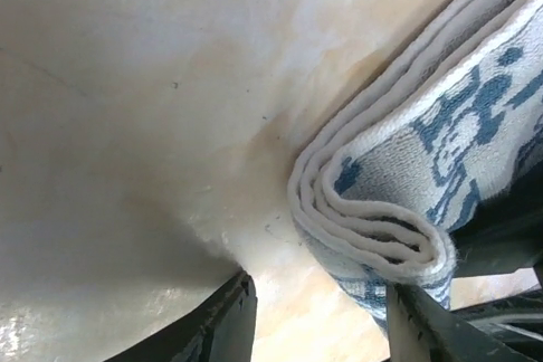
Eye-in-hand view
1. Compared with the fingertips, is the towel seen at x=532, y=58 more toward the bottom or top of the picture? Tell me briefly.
The towel seen at x=532, y=58 is closer to the top edge than the fingertips.
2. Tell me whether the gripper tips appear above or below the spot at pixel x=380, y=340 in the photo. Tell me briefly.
In the photo, the gripper tips are above the spot at pixel x=380, y=340.
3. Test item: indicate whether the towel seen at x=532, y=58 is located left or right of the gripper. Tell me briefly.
Right, judging by the image.
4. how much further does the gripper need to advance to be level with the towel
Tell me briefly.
The towel is 47 mm ahead.
